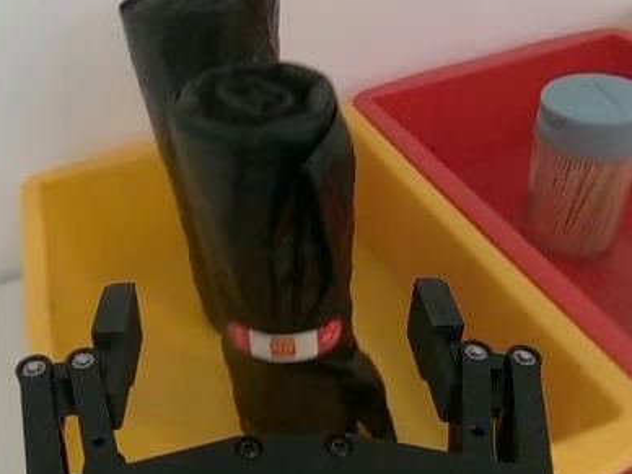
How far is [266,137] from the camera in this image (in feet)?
0.495

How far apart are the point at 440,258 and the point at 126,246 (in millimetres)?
181

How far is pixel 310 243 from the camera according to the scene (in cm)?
17.2

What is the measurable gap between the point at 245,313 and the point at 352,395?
54 mm

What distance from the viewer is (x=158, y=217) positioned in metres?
0.366

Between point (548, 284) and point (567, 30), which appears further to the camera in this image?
point (567, 30)

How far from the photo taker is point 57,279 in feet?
0.962

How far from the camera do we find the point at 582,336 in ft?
0.733

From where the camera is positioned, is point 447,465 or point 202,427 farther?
point 202,427

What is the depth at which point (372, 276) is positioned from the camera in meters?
0.358

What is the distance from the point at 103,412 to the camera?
0.138 metres

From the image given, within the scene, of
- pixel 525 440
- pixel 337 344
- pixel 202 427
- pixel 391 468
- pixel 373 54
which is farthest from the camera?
pixel 373 54

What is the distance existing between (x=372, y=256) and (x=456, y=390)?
0.711 ft

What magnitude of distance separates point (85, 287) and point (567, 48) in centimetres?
32.8

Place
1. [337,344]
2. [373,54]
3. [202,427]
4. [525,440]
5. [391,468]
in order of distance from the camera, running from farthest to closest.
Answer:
[373,54] > [202,427] > [337,344] > [525,440] > [391,468]

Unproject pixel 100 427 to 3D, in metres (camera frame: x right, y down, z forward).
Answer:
(-0.046, 0.041, 0.135)

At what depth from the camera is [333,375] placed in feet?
0.698

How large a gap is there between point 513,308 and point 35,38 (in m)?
0.258

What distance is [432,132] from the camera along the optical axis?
0.411 m

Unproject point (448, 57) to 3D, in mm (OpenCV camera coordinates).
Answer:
(85, -116, 419)

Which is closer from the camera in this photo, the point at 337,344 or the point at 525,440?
the point at 525,440

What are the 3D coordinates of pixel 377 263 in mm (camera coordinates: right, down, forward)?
(33, 14, 362)

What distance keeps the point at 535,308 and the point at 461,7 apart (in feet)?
0.791
